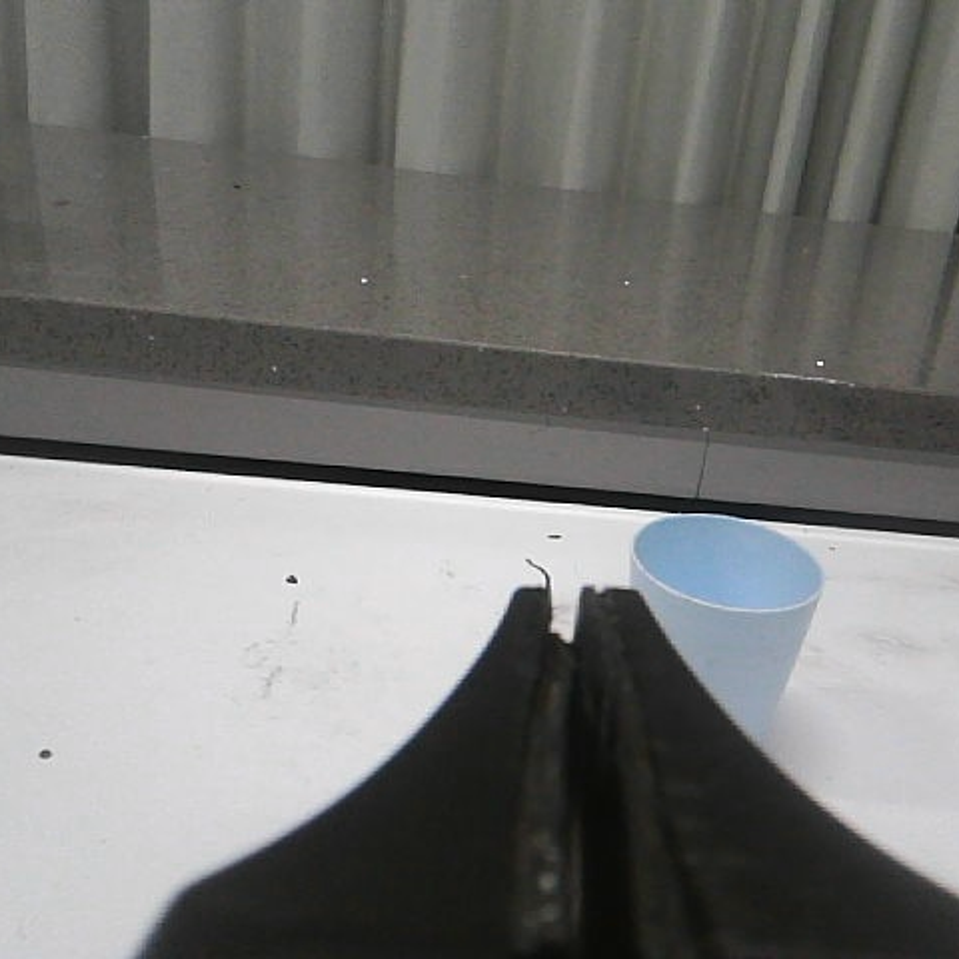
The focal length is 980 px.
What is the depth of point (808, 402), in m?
0.579
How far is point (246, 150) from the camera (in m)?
1.100
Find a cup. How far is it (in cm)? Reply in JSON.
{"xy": [730, 588], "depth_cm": 42.1}
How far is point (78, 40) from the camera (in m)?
1.066
